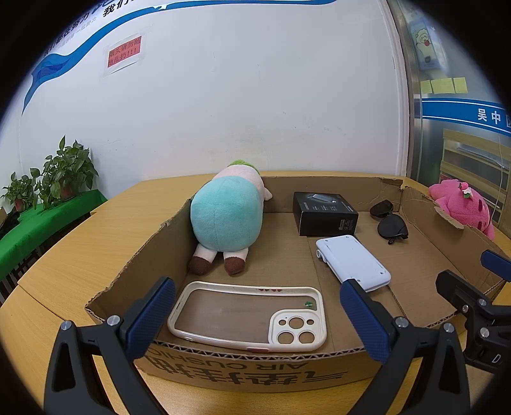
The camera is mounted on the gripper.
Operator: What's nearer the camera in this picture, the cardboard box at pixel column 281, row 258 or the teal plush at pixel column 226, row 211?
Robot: teal plush
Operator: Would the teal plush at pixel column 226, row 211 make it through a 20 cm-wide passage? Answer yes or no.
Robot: Yes.
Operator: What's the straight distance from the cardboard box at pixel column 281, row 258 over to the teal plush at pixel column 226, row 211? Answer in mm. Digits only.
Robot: 101
